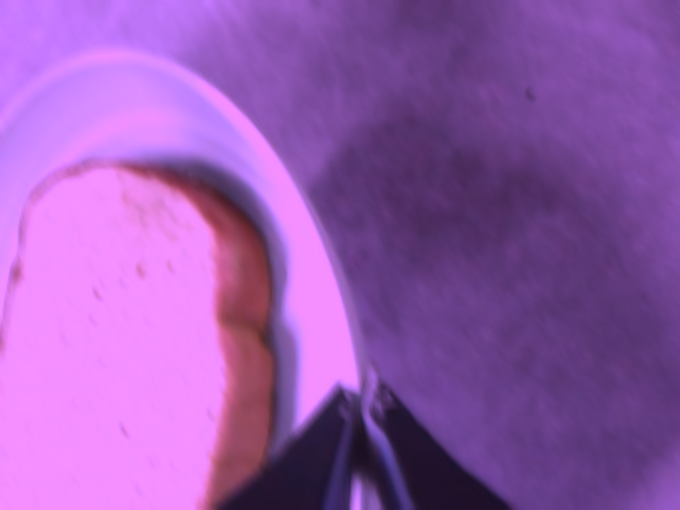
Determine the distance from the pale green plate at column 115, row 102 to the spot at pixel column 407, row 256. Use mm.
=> Around 150 mm.
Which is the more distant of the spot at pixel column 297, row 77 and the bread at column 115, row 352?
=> Farther: the spot at pixel column 297, row 77
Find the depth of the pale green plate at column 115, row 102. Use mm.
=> Depth: 185 mm.
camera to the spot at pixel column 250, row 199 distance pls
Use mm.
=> I'd say 174 mm.
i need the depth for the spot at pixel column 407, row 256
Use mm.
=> Its depth is about 291 mm.
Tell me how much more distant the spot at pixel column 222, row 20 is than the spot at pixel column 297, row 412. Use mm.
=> It's 238 mm deeper.
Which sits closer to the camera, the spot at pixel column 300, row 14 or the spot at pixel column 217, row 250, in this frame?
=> Pretty sure it's the spot at pixel column 217, row 250.
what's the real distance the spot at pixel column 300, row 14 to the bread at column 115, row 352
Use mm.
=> Roughly 256 mm.
